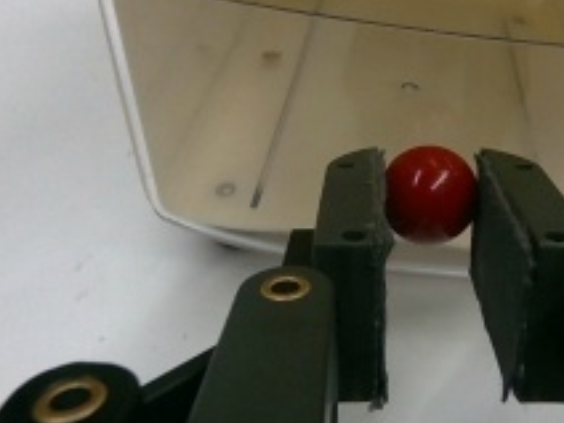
Operator: Camera-to-surface at <131, 315> range (cm)? Use a full sentence.
Robot: The distance between the lens and the surface at <131, 315> is 15.1 cm.
Operator: Which one is less deep in the scene, the surface at <67, 235> or the red knob? Use a full sentence.
Robot: From the camera's viewpoint, the closer of the surface at <67, 235> and the red knob is the red knob.
